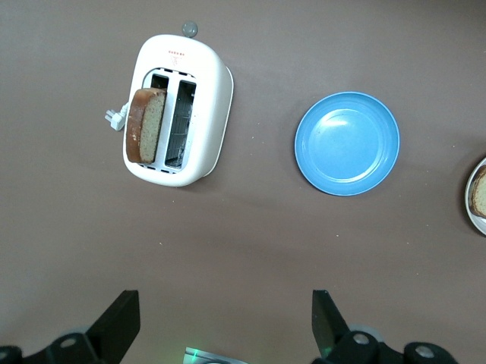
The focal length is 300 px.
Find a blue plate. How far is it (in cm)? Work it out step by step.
Position in the image: (348, 136)
Endpoints: (295, 143), (399, 143)
Size in pixels = 399 - 295 = 104 px
True size ~ 19.7 cm
Depth = focal length * true size / size in pixels = 300 * 19.7 / 104 = 56.8 cm
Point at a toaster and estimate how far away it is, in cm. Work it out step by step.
Position in the image: (176, 64)
Endpoints: (162, 184), (192, 38)
Size in pixels = sqrt((192 - 162)**2 + (184 - 38)**2) = 149 px
True size ~ 21.5 cm
Depth = focal length * true size / size in pixels = 300 * 21.5 / 149 = 43.3 cm
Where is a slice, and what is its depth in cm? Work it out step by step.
Position in the image: (144, 121)
Endpoints: (137, 162), (150, 88)
Size in pixels = sqrt((150 - 137)**2 + (162 - 88)**2) = 75 px
True size ~ 10.1 cm
Depth = focal length * true size / size in pixels = 300 * 10.1 / 75 = 40.4 cm
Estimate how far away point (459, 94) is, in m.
0.552
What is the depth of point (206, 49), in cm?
41.7
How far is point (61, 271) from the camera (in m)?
0.673
